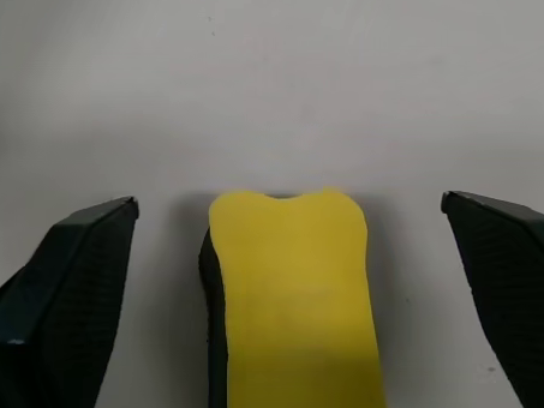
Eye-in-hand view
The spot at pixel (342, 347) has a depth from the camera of 101 mm.
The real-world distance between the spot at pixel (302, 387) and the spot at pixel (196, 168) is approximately 65 mm.
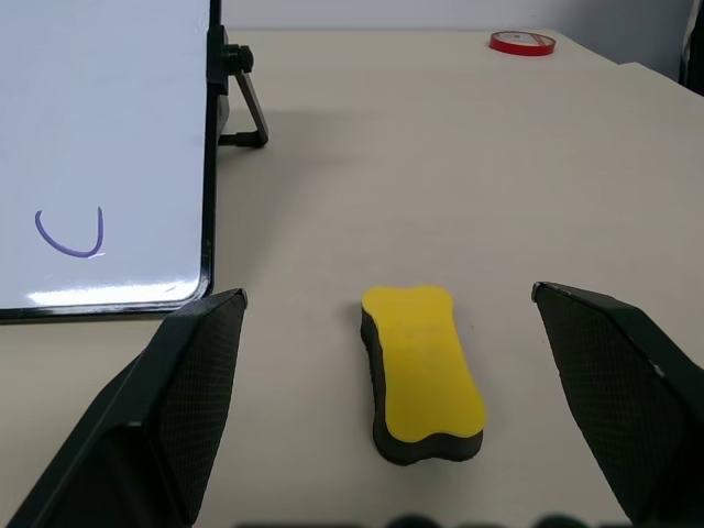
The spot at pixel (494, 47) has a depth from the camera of 577 mm.
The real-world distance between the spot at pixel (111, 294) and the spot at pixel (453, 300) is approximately 160 mm.
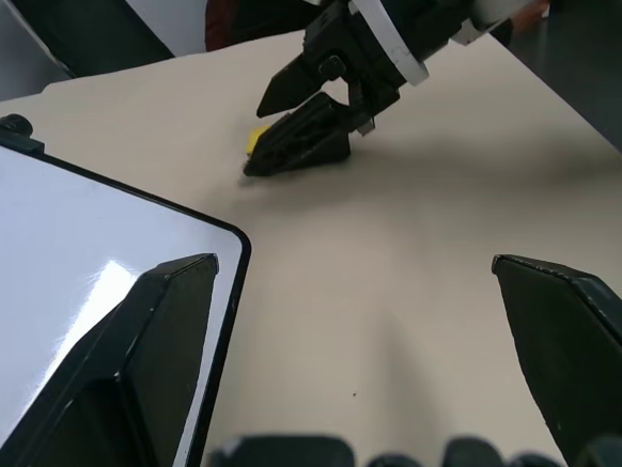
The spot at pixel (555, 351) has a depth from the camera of 76 mm.
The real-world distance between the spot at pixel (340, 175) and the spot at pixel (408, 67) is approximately 81 mm.
